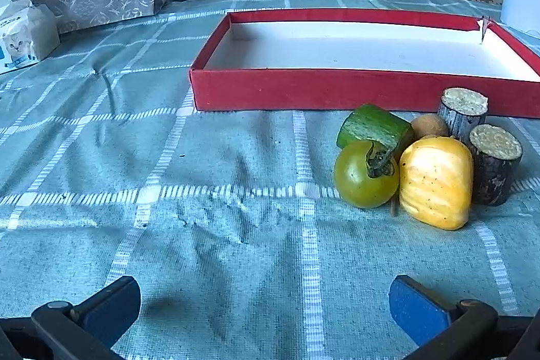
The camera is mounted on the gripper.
Prompt: For the green tomato located at (363,184) to end up at the tissue pack, does it shift right or left?
Response: Left.

Prompt: To bring the tissue pack to the yellow fruit located at (438,166), is the motion to the right or to the left in the image?
Response: Right.

Prompt: Which is it in the photo: is the yellow fruit located at (438,166) up or down from the tissue pack?
Response: Down.

Prompt: The green tomato located at (363,184) doesn't move. Which direction in the frame, up or down, does the tissue pack have to travel to reach it?
Response: Down.

Prompt: Does the green tomato located at (363,184) measure less than 7.7 cm in width?
Response: Yes.

Prompt: For the tissue pack to reach the yellow fruit located at (438,166), which depth direction relative to the camera is needed: farther or closer?
Response: Closer.

Prompt: hey, quick one: if someone slid the green tomato located at (363,184) over to the tissue pack, would it be getting closer to the camera or farther from it?
Response: Farther.

